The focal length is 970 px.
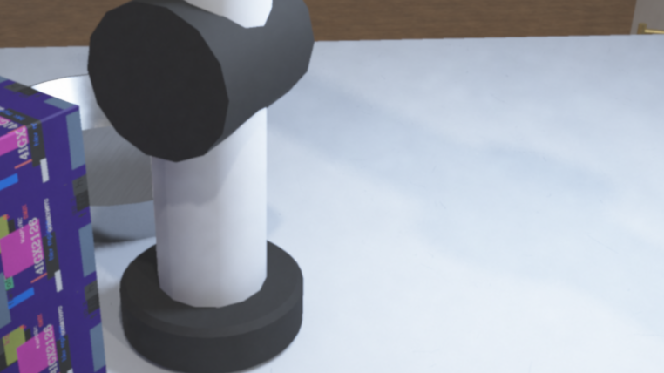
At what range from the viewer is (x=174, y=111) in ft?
1.65

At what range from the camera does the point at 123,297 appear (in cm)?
59.2

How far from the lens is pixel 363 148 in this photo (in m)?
0.85

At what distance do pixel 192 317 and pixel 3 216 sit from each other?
0.638 feet

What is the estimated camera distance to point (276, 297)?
1.943 feet

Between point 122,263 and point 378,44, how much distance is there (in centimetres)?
48.6

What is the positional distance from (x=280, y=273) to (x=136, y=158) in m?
0.25

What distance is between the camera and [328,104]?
36.54 inches

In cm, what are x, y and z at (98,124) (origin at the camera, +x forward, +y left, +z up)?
(85.9, 20.8, 5.6)

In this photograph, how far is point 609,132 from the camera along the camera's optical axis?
0.89 meters

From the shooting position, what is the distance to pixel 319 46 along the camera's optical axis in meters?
1.06

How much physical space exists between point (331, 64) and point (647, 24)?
66.3 centimetres

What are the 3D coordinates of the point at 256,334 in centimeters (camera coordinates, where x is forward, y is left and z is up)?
(57.2, 4.5, -8.7)

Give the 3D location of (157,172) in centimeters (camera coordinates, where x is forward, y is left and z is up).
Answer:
(55.3, 10.0, 0.8)

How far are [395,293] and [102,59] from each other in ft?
0.87

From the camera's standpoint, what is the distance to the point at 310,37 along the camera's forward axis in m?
0.56

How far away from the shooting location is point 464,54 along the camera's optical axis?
1.05m

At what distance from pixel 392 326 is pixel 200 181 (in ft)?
0.56
